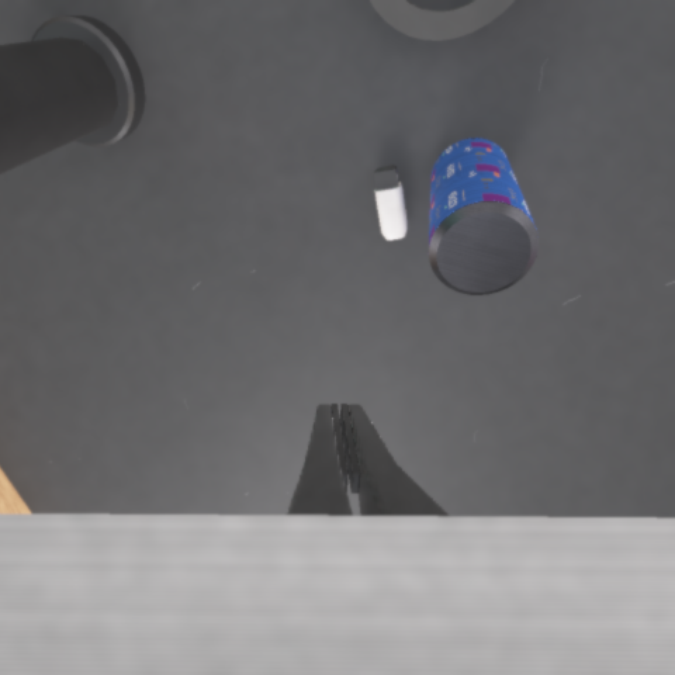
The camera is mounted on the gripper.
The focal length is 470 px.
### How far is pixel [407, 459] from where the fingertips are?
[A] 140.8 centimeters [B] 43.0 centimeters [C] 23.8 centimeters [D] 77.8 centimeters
B

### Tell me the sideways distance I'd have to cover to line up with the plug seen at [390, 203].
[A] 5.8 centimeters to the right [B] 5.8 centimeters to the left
A

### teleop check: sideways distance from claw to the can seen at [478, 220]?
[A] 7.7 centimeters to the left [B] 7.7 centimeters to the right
B

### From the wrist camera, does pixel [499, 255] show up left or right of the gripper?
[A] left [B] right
B

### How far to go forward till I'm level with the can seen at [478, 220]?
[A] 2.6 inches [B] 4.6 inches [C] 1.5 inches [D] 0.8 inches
B

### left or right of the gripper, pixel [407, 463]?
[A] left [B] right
B

